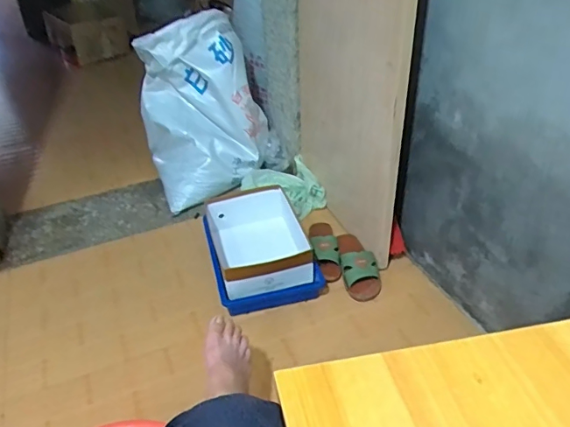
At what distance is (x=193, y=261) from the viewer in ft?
4.17

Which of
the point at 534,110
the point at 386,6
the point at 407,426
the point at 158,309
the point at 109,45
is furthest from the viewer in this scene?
the point at 109,45

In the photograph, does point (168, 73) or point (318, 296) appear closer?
point (318, 296)

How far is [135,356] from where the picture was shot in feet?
3.39

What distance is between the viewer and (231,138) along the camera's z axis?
1.44 meters

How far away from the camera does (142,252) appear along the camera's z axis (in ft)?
4.36

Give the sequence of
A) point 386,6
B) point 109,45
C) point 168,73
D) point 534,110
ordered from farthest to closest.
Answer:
point 109,45 > point 168,73 > point 386,6 > point 534,110

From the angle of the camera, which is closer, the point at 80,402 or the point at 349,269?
the point at 80,402

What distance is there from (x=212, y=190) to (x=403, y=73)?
28.99 inches

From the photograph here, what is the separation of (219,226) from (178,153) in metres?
0.30

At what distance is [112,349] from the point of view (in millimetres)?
1038

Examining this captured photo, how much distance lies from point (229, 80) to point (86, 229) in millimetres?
613

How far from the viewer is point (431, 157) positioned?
1089 mm

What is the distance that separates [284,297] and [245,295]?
0.303 ft

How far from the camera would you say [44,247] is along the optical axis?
52.90 inches

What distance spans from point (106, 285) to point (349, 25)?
861 mm

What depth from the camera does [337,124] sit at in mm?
1327

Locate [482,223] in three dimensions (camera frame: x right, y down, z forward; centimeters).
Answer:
(39.5, 2.0, 98.6)

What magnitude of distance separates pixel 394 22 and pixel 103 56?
1.98 m

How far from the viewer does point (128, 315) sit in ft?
3.73

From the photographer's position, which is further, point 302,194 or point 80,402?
point 302,194

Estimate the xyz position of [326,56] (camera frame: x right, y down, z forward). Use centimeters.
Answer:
(10.4, -40.1, 125.7)

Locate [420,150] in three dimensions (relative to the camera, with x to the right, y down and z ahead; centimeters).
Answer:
(30.7, -14.3, 111.6)
